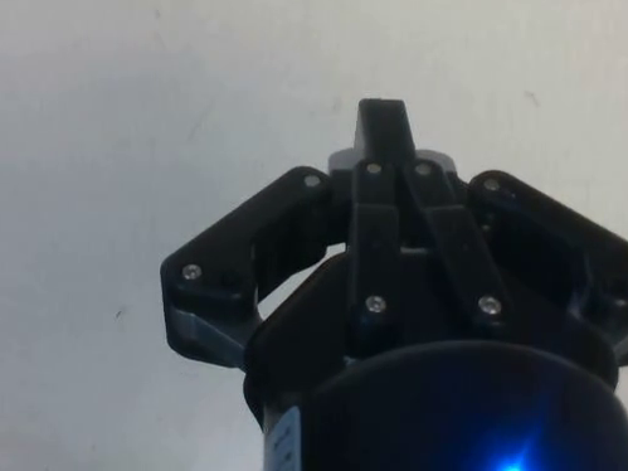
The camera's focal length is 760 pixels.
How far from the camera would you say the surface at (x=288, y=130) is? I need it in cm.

about 52.5 centimetres

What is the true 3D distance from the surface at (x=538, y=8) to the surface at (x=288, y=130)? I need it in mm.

about 174 millimetres

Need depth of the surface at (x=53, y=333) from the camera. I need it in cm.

about 62.4 centimetres

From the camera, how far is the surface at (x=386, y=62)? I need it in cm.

about 50.0 centimetres

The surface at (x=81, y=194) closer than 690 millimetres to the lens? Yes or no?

yes

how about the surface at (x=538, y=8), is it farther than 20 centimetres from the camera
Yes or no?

yes

